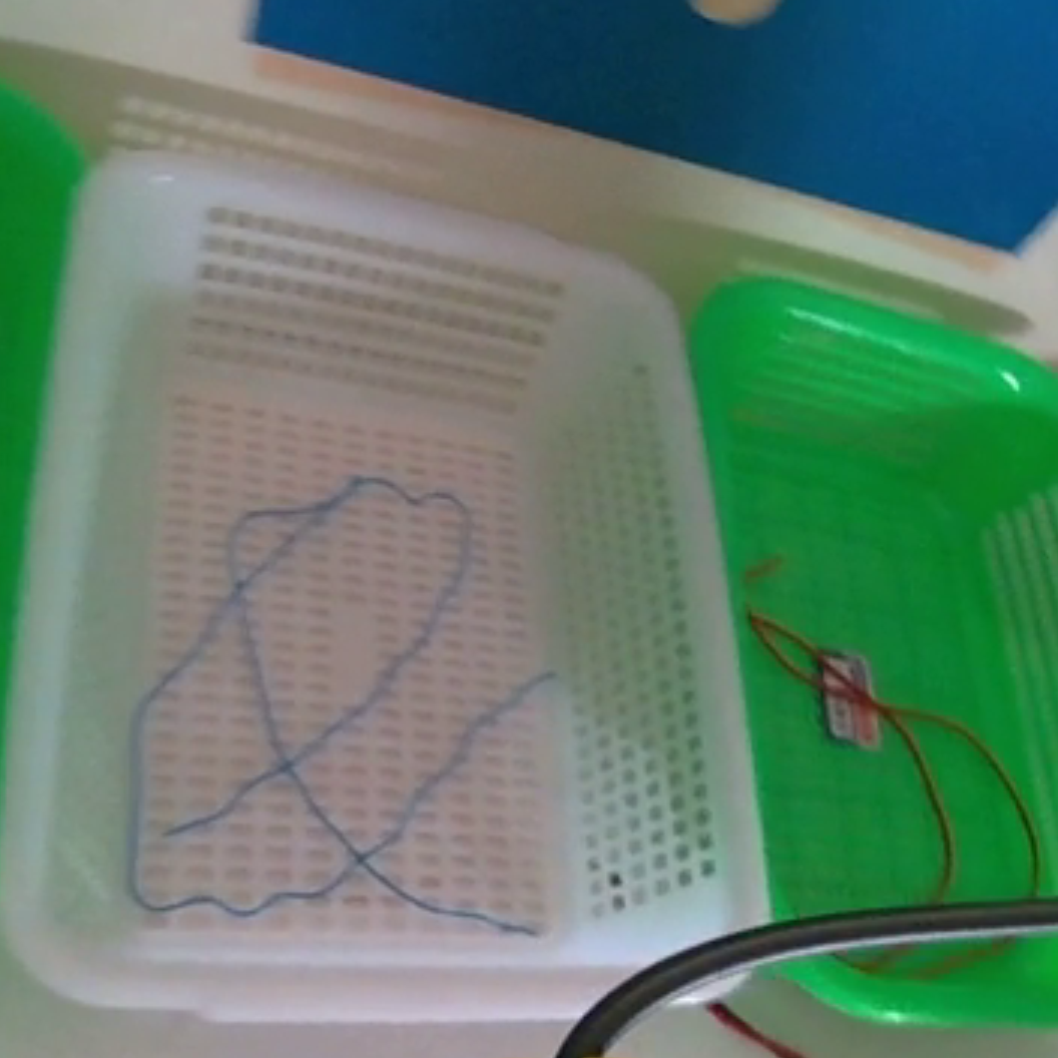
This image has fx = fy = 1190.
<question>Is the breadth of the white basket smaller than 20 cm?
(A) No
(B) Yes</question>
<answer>A</answer>
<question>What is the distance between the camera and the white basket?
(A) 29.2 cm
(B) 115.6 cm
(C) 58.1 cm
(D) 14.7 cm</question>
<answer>C</answer>
